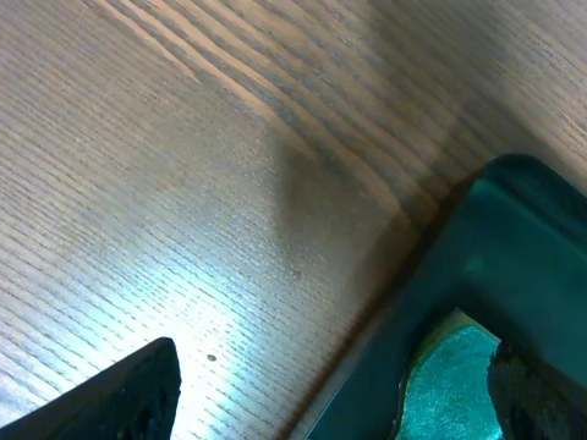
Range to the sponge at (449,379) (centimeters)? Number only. 18.8
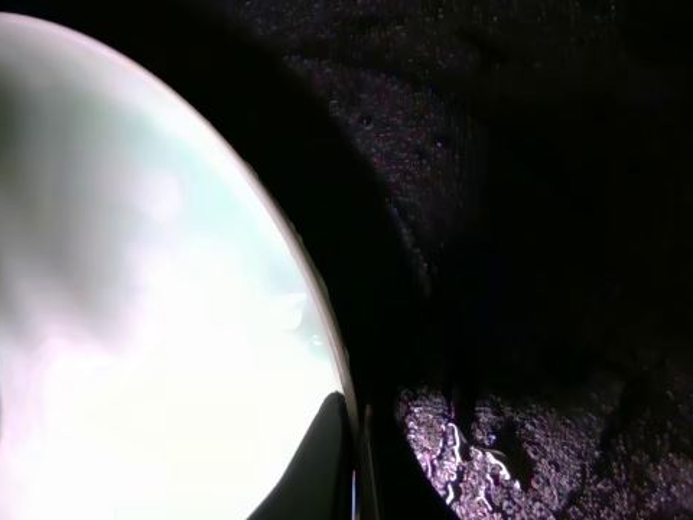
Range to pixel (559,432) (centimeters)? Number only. 10.0
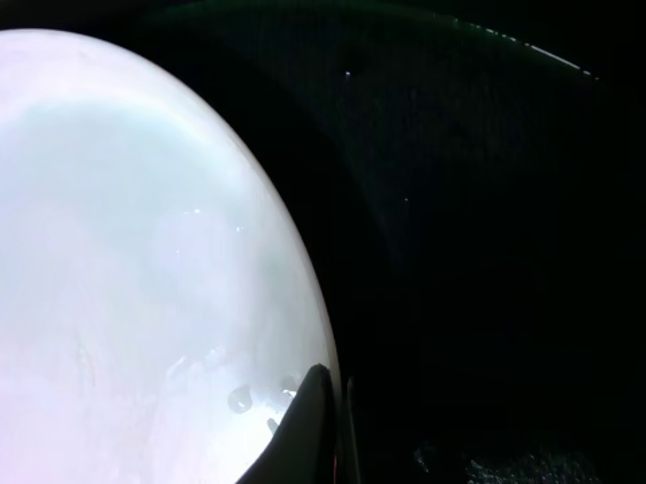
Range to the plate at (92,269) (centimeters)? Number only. 12.4
